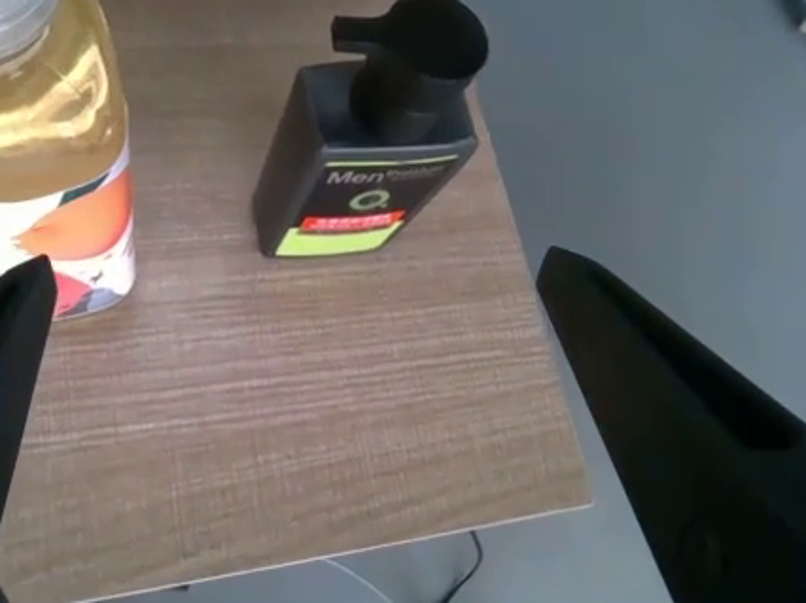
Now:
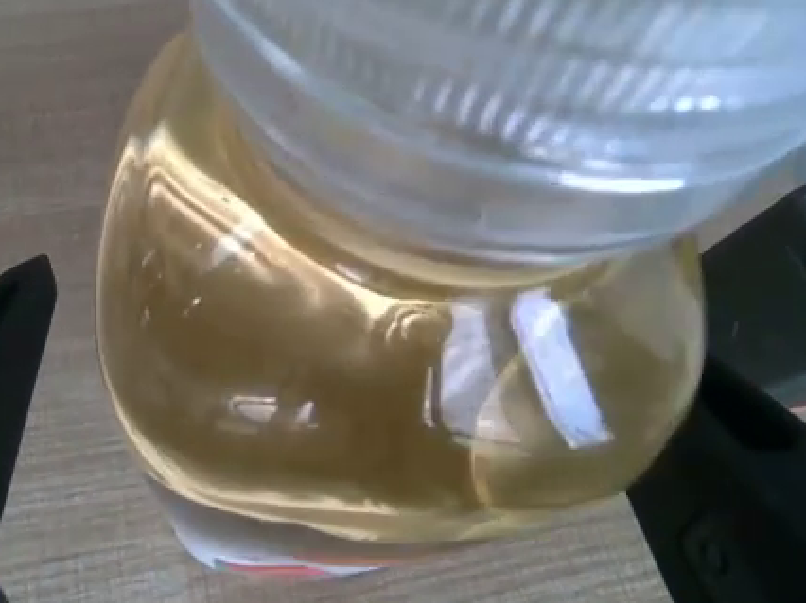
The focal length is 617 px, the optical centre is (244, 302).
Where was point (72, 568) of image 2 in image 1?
out of view
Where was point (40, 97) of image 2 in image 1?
out of view
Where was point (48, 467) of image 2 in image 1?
out of view
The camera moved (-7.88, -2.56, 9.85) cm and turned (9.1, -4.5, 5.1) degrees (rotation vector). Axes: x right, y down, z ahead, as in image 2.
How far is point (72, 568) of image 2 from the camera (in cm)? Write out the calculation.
In image 1: out of view, so can't triangulate
Estimated depth ≈ 17.3 cm
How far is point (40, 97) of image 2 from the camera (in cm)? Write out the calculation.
In image 1: out of view, so can't triangulate
Estimated depth ≈ 24.0 cm
